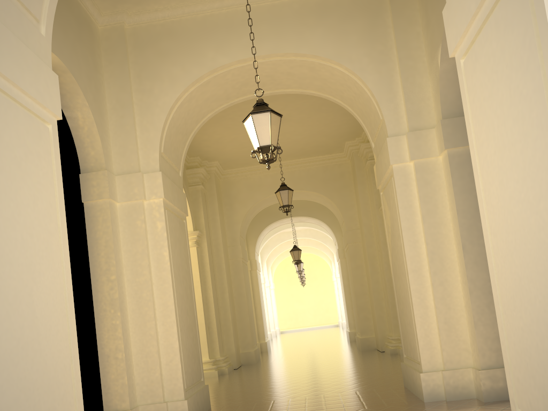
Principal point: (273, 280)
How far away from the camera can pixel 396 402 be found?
23.3 feet

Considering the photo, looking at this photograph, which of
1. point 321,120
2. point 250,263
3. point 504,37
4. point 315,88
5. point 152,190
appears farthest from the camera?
point 250,263

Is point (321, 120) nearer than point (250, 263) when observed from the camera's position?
Yes

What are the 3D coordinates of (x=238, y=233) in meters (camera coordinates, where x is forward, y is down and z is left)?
(15.91, -1.60, 1.19)

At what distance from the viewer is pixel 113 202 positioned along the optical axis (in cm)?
721

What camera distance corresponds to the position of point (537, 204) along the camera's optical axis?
299cm

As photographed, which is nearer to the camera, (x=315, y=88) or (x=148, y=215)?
(x=148, y=215)

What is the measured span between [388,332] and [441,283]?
25.2 ft

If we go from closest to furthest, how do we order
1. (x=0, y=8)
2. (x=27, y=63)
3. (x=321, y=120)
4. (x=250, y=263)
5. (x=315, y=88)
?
(x=0, y=8) → (x=27, y=63) → (x=315, y=88) → (x=321, y=120) → (x=250, y=263)

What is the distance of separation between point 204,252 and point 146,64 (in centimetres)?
711

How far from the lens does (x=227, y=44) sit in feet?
24.5

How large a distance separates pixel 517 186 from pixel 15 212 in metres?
3.62

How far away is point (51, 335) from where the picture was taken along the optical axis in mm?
3750

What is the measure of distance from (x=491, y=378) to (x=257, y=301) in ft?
47.0

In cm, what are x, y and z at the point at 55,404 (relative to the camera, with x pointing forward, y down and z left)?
(368, 98, 172)

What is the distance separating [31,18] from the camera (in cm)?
410

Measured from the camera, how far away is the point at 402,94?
7.20 meters

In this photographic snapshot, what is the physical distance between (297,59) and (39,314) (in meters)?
5.91

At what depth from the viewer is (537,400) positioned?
3.35 meters

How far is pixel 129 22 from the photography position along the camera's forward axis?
24.9ft

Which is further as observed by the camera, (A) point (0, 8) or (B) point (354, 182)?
(B) point (354, 182)

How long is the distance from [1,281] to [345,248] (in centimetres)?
1420

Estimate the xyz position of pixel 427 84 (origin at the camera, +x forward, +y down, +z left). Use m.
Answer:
(7.08, -2.96, -2.32)
